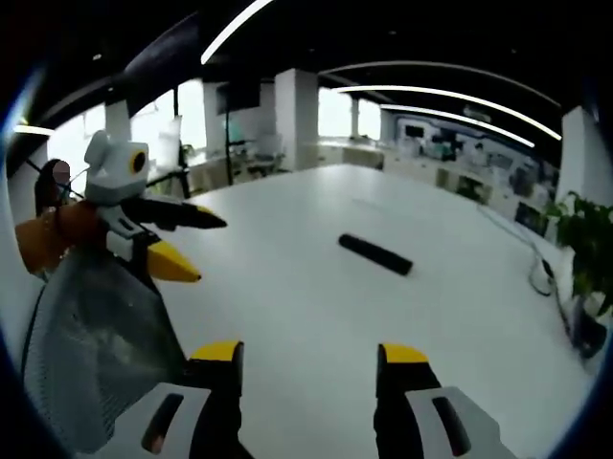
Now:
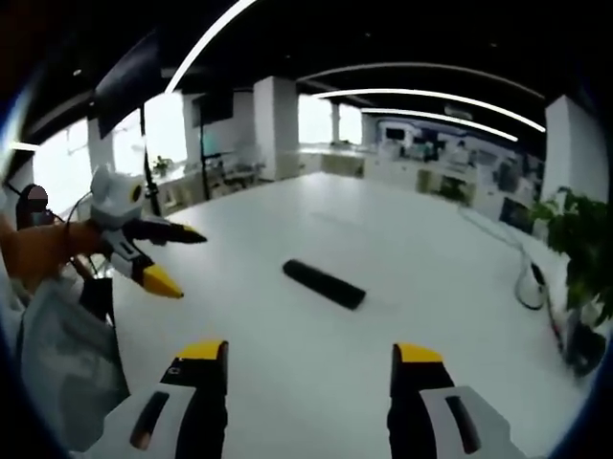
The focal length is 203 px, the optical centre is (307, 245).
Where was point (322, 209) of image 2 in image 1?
[358, 196]
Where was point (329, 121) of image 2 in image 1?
[348, 116]
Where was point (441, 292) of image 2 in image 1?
[468, 269]
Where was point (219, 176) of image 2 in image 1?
[243, 163]
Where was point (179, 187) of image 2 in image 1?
[200, 173]
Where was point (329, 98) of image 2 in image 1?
[349, 93]
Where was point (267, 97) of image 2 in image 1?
[289, 88]
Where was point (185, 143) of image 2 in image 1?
[205, 131]
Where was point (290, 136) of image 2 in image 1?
[310, 128]
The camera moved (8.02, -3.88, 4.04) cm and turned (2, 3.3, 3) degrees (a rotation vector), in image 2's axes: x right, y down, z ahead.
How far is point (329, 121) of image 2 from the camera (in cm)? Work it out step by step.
Match in image 1: (348, 116)
Lens distortion: too large to triangulate
Estimated depth ≈ 424.2 cm
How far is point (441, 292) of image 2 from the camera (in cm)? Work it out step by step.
Match in image 1: (468, 269)
Lens distortion: too large to triangulate
Estimated depth ≈ 30.2 cm
